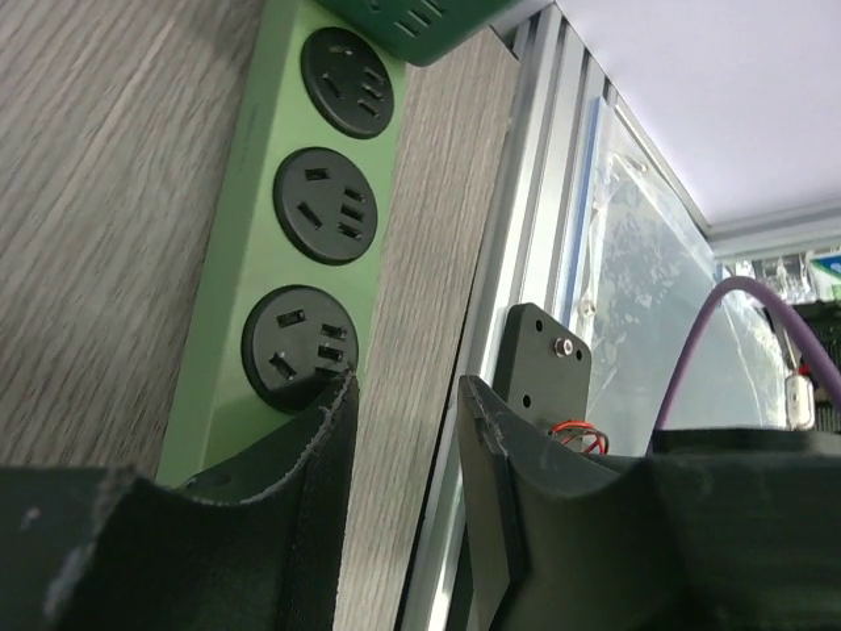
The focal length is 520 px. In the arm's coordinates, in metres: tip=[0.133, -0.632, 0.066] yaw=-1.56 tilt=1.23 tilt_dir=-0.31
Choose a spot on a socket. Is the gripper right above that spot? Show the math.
Socket: pixel (298, 334)
Going straight down, the gripper lands at: (325, 391)
Error right in the image ≈ -0.028 m
Error up in the image ≈ 0.012 m
Image right, in the arm's axes = (cos(yaw), sin(yaw)) = (cos(-1.56), sin(-1.56)) = (0.011, -1.000)
Image up, in the arm's axes = (-sin(yaw), cos(yaw)) = (1.000, 0.011)
Move = error right * image right + error up * image up = -0.028 * (0.011, -1.000) + 0.012 * (1.000, 0.011) = (0.012, 0.028) m
Target = tip + move = (0.133, -0.632) + (0.012, 0.028) = (0.145, -0.604) m
Length of the move = sqrt(0.012^2 + 0.028^2) = 0.030 m
Lined up (within 0.02 m)? 0.030 >= 0.02, so no
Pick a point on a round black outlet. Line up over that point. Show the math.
Round black outlet: pixel (346, 75)
Going straight down, the gripper lands at: (325, 391)
Error right in the image ≈ -0.019 m, after correcting for the viewing angle (in raw pixels, the point is right of the landing spot)
Error up in the image ≈ 0.098 m
Image right, in the arm's axes = (cos(yaw), sin(yaw)) = (cos(-1.56), sin(-1.56)) = (0.011, -1.000)
Image up, in the arm's axes = (-sin(yaw), cos(yaw)) = (1.000, 0.011)
Move = error right * image right + error up * image up = -0.019 * (0.011, -1.000) + 0.098 * (1.000, 0.011) = (0.098, 0.020) m
Target = tip + move = (0.133, -0.632) + (0.098, 0.020) = (0.231, -0.612) m
Length of the move = sqrt(0.098^2 + 0.020^2) = 0.100 m
Lined up before the move (within 0.02 m)? 0.100 >= 0.02, so no
